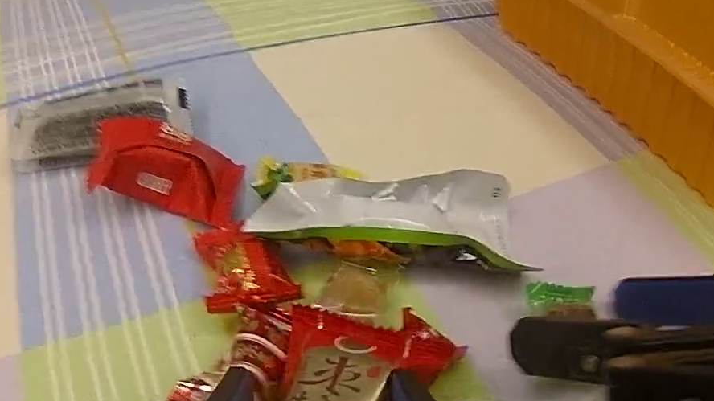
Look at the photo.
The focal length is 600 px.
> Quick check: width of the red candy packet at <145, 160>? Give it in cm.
about 3.3 centimetres
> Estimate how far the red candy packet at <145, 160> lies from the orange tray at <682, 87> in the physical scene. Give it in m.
about 0.253 metres
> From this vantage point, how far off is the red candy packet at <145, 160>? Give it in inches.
about 9.2 inches
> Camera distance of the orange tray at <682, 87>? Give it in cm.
about 25.4 centimetres
